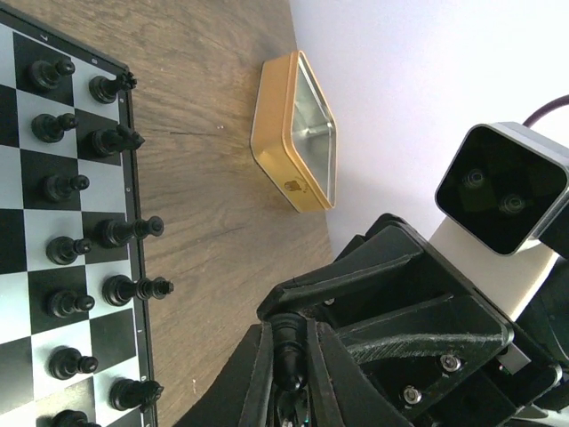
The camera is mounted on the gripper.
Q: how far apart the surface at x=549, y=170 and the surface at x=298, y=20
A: approximately 71.6 centimetres
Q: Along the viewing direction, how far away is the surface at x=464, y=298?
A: approximately 13.3 centimetres
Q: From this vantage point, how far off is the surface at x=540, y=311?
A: approximately 18.4 centimetres
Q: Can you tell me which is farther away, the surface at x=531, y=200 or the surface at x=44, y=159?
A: the surface at x=44, y=159
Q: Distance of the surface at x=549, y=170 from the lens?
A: approximately 12.2 centimetres
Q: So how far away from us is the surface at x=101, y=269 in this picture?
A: approximately 21.2 centimetres
